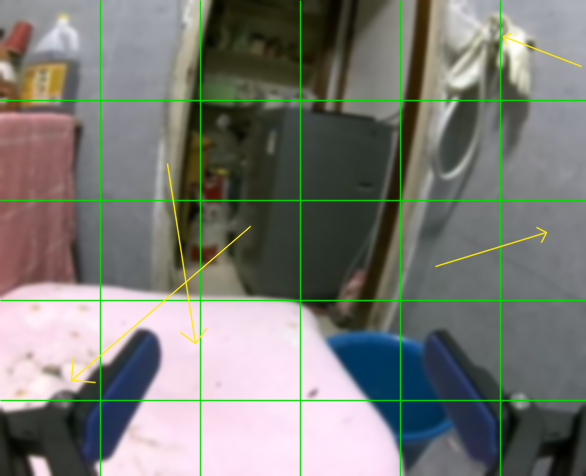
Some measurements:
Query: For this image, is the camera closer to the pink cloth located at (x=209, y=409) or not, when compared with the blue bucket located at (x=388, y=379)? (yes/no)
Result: Yes.
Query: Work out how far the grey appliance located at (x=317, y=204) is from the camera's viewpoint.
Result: About 123.6 centimetres.
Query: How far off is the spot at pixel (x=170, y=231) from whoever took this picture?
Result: About 75.9 centimetres.
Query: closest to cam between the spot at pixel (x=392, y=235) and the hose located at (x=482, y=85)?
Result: The hose located at (x=482, y=85).
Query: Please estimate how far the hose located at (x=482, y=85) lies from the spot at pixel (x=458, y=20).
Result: About 22.8 centimetres.
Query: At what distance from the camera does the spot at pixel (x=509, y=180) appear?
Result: About 69.5 centimetres.
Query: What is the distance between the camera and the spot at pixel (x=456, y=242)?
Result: About 89.0 centimetres.
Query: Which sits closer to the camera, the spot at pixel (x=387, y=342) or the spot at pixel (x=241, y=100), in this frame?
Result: The spot at pixel (x=387, y=342).
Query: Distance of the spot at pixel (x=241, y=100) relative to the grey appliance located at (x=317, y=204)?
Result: About 96.0 centimetres.
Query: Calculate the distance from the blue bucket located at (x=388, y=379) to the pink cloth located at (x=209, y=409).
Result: About 44.0 centimetres.
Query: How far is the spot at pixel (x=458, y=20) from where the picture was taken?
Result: About 66.4 centimetres.
